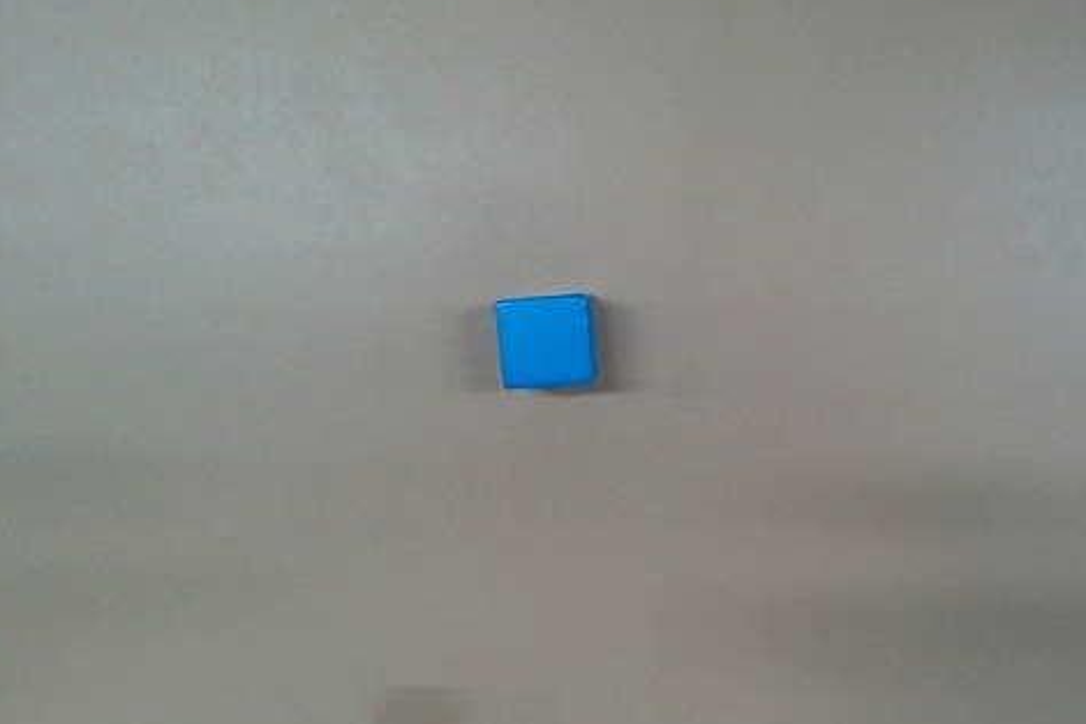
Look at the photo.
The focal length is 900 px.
The blue block @ (544, 334) measures 2.0 inches across.
